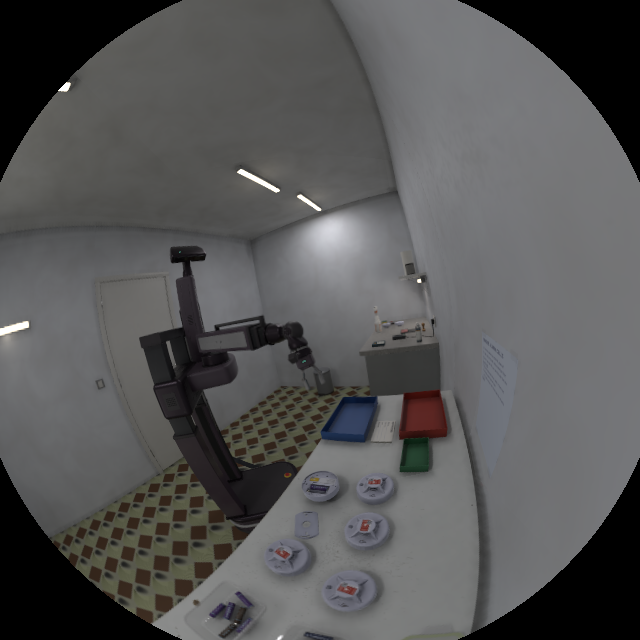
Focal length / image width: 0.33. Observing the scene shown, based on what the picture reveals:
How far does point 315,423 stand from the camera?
86.96 inches

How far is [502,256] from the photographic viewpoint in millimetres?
246

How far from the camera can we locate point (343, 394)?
9.224 feet

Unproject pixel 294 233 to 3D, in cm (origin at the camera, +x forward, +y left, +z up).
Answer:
(294.8, 38.2, 129.6)

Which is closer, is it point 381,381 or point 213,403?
point 381,381

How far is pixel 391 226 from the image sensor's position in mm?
2396

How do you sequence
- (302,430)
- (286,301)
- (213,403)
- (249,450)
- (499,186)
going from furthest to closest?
1. (286,301)
2. (213,403)
3. (302,430)
4. (249,450)
5. (499,186)

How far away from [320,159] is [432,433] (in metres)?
2.044

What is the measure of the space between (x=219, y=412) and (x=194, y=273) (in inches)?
70.46

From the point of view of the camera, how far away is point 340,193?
7.318 feet

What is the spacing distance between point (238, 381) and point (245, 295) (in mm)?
1298

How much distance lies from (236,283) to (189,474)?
8.483ft

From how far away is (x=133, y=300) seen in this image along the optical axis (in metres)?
1.506

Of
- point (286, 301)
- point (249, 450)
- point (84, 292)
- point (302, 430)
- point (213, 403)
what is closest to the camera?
point (84, 292)

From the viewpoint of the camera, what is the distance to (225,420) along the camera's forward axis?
2349 millimetres

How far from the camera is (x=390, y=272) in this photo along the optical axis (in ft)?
8.264

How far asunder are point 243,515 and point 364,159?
2.868 m

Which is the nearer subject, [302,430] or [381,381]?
[381,381]

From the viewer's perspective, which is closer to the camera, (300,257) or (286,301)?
(300,257)

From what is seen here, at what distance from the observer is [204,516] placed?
0.910m

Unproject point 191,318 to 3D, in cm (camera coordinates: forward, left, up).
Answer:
(101.3, 71.2, 0.8)

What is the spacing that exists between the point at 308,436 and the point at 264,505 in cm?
112.6

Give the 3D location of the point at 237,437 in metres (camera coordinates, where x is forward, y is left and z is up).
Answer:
(2.077, 0.973, -1.386)
